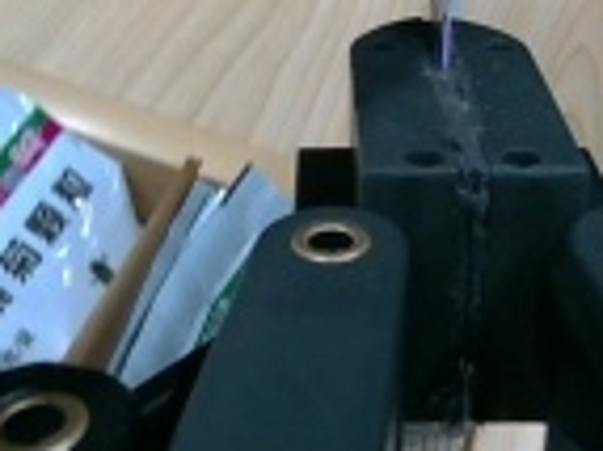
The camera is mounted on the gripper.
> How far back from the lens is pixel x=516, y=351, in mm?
90 mm
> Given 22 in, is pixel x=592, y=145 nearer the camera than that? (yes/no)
Yes
